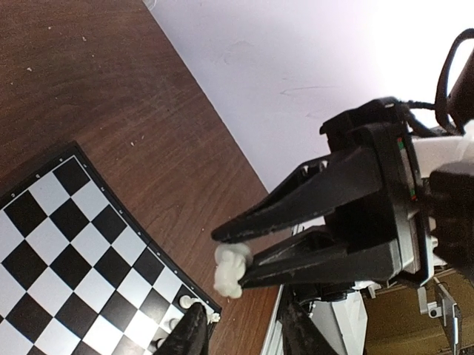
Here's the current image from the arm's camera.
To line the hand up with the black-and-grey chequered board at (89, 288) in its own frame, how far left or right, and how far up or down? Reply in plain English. Aligning the claw with the black-and-grey chequered board at (89, 288) in the gripper's own frame takes 5.7 inches to the left and 3.1 inches down.
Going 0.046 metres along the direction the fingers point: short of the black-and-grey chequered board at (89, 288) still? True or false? true
